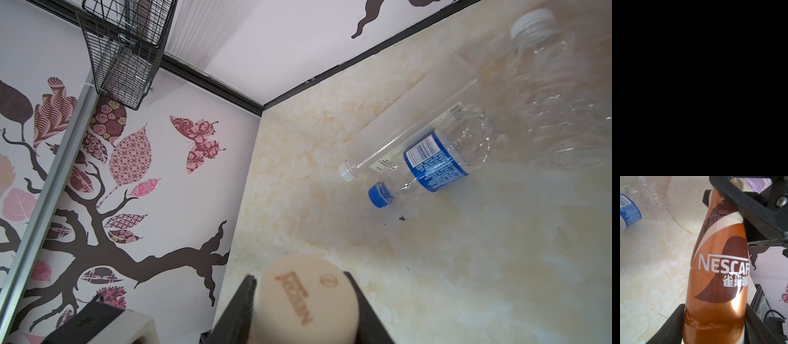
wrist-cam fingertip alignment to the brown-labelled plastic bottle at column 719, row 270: Right: 0.2 inches, then up: 1.9 inches.
